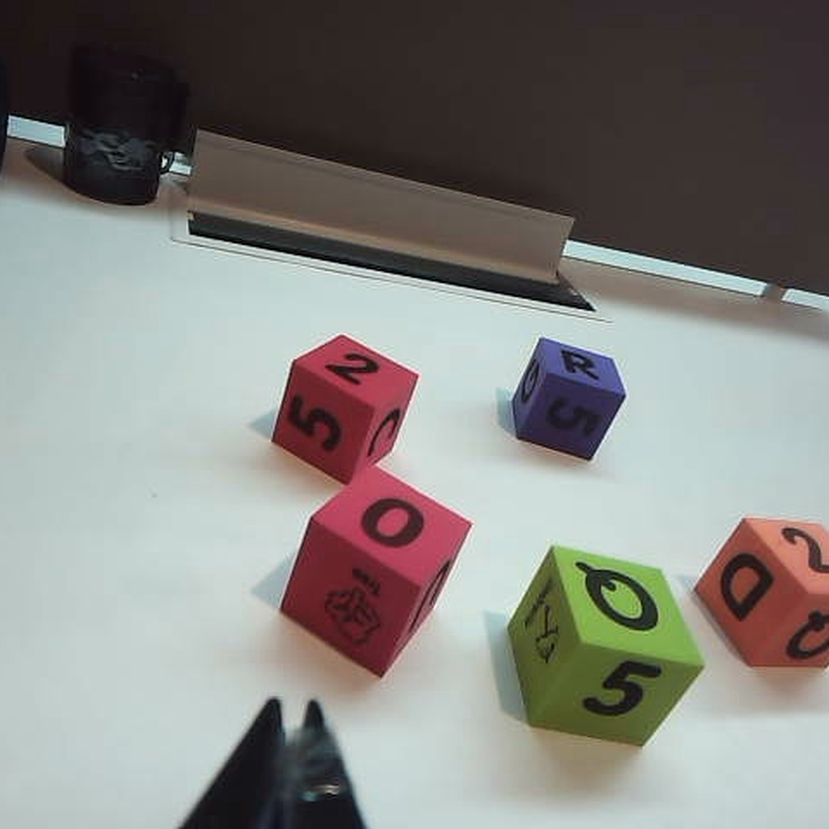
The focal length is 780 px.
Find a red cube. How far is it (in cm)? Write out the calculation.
Pixel: (346, 398)
Edges: (311, 463), (371, 350)
Span in pixels = sqrt((371 - 311)^2 + (463 - 350)^2) = 128 px
Physical span ≈ 6.8 cm
Depth = focal length * physical span / span in pixels = 780 * 6.8 / 128 = 41.4 cm
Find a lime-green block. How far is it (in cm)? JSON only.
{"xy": [607, 657], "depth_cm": 28.6}
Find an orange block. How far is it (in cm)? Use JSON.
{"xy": [788, 594], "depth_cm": 36.0}
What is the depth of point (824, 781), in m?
0.33
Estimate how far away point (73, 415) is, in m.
0.39
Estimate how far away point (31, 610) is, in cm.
28.8
